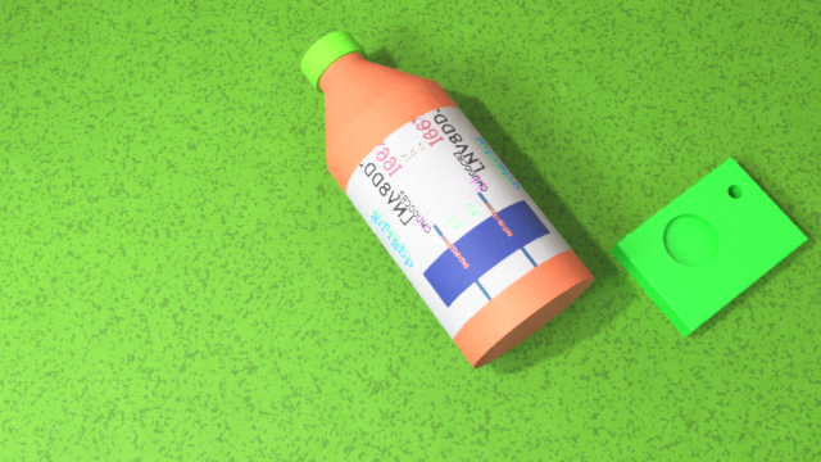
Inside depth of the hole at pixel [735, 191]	0.4 inches
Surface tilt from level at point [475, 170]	24 degrees
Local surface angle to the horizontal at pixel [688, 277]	0 degrees
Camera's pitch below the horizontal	71 degrees
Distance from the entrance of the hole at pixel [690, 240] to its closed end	0.2 inches
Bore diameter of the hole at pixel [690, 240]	1.1 inches
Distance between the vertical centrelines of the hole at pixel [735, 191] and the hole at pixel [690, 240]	1.4 inches
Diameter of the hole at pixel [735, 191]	0.3 inches
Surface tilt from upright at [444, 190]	83 degrees
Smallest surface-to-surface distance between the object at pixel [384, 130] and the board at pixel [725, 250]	1.2 inches
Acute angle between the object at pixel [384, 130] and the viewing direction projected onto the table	36 degrees
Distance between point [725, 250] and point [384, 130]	6.9 inches
